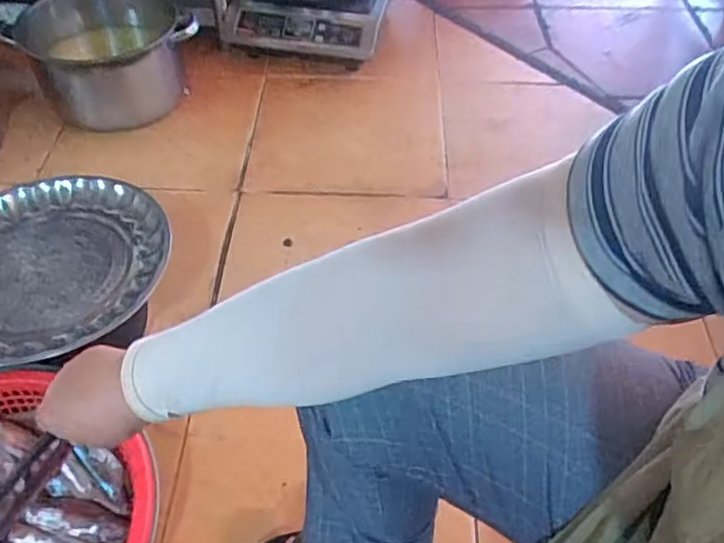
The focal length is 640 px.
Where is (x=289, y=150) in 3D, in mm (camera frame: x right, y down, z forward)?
(-152, -253, 1365)

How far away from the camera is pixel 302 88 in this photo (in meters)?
1.487

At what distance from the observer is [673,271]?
0.808 feet

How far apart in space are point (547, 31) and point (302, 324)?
155.5 centimetres

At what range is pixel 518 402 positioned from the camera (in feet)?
1.408

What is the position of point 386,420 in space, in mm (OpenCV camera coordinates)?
(17, 106, 444)

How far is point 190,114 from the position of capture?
4.620ft

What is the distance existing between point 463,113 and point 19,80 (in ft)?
3.578

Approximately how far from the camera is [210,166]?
52.64 inches

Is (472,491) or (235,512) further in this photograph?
(235,512)

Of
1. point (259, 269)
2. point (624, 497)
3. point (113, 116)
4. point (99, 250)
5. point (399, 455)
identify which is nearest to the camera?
point (624, 497)

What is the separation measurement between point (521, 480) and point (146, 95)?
1.241 meters

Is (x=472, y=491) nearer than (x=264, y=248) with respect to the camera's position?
Yes

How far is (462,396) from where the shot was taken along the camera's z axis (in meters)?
0.433

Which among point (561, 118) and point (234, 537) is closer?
point (234, 537)

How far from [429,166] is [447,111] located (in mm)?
182

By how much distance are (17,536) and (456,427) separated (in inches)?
22.87

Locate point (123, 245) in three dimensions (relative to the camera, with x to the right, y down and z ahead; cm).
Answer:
(-32.9, -3.4, 88.2)

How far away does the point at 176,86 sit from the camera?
4.703 ft

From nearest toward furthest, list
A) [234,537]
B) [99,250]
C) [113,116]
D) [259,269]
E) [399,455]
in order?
[399,455]
[234,537]
[99,250]
[259,269]
[113,116]

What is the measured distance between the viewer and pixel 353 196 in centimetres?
123.0

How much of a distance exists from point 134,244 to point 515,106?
0.956 meters

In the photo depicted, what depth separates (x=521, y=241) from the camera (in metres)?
0.294
